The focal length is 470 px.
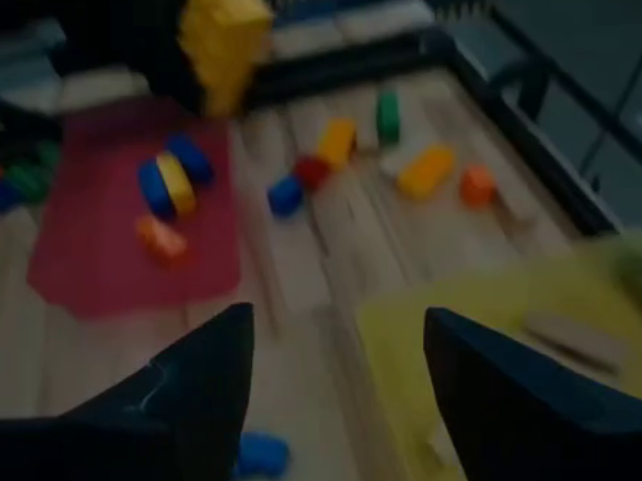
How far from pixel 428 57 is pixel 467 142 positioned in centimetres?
16.1

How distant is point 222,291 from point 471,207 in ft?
0.879

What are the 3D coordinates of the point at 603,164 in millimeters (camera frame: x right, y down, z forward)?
(988, -266, 1681)

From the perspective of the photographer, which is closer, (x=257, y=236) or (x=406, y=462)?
(x=406, y=462)

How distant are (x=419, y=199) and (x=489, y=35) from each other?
2.033 meters

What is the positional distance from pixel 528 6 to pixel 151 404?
109.35 inches

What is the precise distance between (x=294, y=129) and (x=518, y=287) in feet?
1.069

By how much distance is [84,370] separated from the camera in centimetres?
40.8

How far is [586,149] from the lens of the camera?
67.83 inches

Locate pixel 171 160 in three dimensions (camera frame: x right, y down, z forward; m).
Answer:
(-0.166, -0.089, 0.516)

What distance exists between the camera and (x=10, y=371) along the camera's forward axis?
0.411 m

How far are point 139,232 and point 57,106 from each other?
0.331 meters

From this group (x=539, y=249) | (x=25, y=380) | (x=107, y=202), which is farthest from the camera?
(x=107, y=202)

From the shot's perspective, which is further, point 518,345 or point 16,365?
point 16,365

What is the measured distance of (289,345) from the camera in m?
0.413

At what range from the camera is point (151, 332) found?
1.404 feet

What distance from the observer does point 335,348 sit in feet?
1.340

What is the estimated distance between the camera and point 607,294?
0.423 meters

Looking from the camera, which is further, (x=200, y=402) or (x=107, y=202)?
(x=107, y=202)

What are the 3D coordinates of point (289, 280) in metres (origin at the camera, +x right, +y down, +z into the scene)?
(-0.031, 0.039, 0.454)

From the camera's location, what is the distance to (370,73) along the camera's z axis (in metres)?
0.633

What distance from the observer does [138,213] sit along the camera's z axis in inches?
20.19

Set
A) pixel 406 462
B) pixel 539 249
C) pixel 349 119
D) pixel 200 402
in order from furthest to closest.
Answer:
1. pixel 349 119
2. pixel 539 249
3. pixel 406 462
4. pixel 200 402
